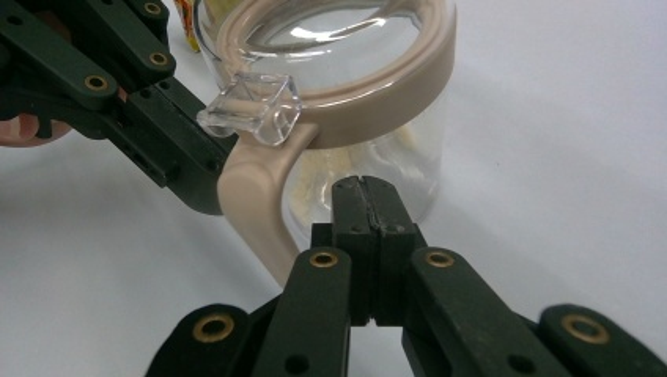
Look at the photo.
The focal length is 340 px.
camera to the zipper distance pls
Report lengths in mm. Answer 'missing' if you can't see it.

missing

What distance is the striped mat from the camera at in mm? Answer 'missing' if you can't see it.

missing

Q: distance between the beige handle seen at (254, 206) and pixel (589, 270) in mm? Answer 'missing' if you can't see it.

137 millimetres

